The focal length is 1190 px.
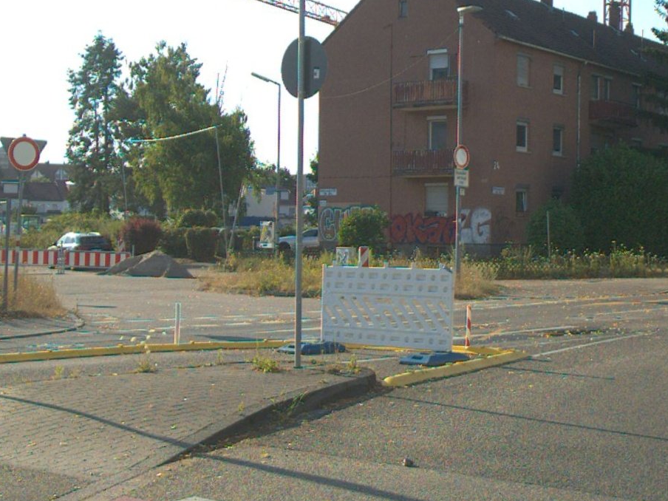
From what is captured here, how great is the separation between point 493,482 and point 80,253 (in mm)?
42866

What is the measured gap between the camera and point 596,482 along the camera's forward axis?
24.2 ft

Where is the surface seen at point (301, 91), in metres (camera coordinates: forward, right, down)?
(11.77, -0.32, -1.49)

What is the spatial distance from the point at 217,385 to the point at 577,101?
48.4 meters

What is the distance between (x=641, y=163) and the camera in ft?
169

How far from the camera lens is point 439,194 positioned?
51.9 meters

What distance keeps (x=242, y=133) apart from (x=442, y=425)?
210 ft

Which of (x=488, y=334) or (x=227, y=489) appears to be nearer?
(x=227, y=489)

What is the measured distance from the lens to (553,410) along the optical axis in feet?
33.4

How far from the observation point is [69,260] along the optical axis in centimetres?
4858

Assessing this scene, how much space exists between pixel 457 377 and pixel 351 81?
43080 mm

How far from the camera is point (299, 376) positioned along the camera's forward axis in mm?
11127

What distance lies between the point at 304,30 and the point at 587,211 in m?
40.8

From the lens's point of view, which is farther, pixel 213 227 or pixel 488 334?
pixel 213 227

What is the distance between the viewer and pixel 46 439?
853 centimetres

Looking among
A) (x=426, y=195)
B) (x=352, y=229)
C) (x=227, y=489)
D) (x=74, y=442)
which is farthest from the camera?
(x=426, y=195)

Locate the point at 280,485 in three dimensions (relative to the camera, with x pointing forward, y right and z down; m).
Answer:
(7.10, -0.31, 1.32)

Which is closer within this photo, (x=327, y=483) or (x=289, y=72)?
(x=327, y=483)

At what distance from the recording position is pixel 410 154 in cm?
5139

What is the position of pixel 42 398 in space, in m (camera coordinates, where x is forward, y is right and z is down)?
(9.79, -2.35, 1.14)

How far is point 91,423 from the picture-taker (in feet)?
28.9

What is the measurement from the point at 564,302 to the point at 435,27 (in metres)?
27.0

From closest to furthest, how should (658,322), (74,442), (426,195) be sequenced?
(74,442)
(658,322)
(426,195)
